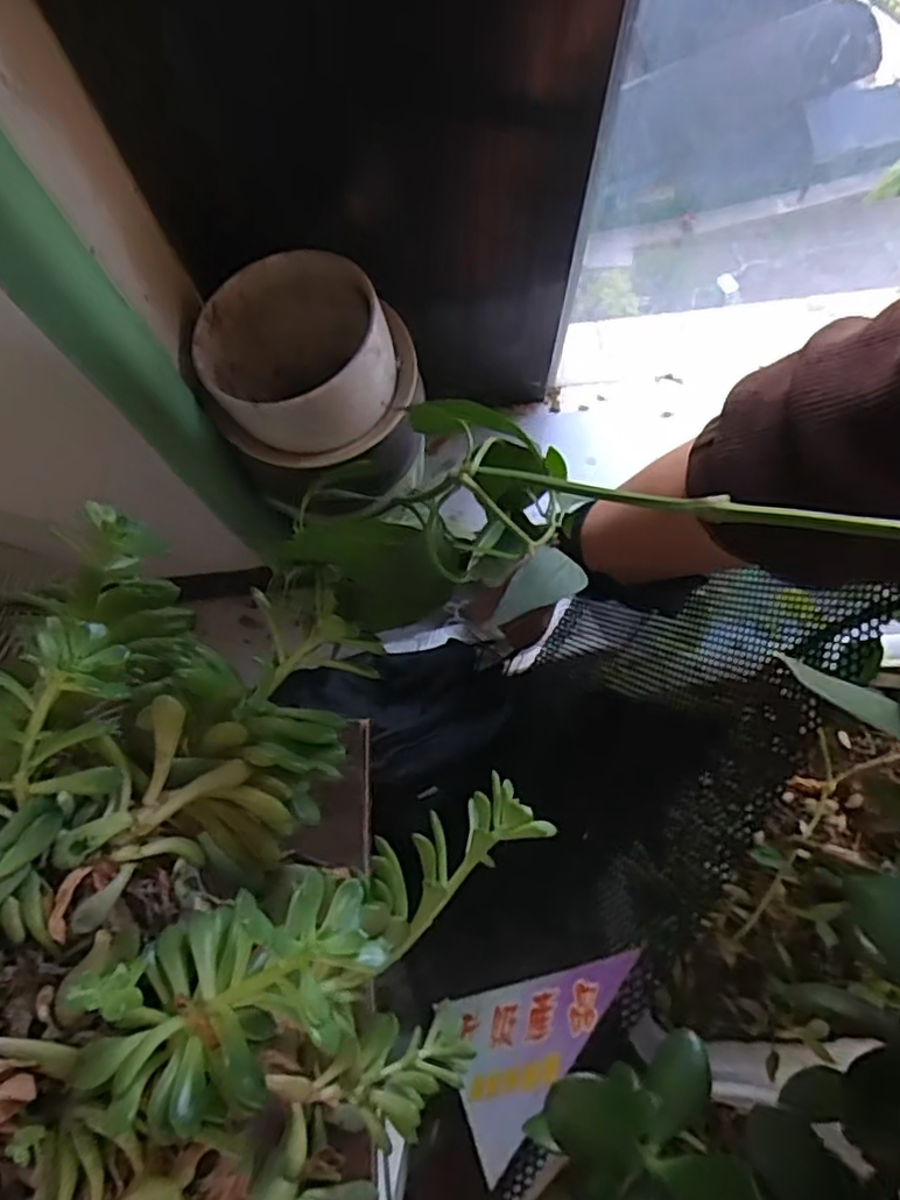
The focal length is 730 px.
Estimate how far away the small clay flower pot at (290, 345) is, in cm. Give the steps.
Opposite edges: (238, 271), (375, 444)
Real size ~ 13.7 cm
Size in pixels = sqrt((375 - 238)**2 + (444 - 271)**2) = 221 px
Distance from the camera = focal length * real size / size in pixels = 730 * 13.7 / 221 = 45.3 cm
